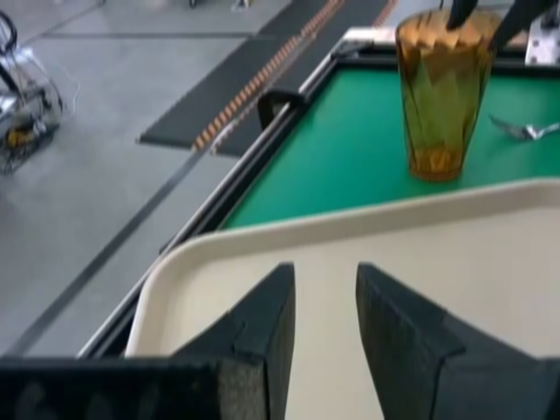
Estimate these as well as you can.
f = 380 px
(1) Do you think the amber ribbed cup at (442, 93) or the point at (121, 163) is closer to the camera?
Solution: The amber ribbed cup at (442, 93).
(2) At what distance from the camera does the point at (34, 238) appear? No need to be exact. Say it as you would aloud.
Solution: One hundred ninety-two centimetres.
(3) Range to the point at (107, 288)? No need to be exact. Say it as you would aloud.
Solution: One hundred fifty-nine centimetres.
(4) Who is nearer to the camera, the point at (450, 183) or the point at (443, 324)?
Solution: The point at (443, 324).
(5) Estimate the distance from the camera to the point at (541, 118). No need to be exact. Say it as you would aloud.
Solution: Forty-five centimetres.
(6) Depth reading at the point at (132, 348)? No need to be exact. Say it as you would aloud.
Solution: Thirty-two centimetres.
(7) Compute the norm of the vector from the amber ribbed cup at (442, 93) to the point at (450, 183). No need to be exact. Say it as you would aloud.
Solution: Twelve centimetres.
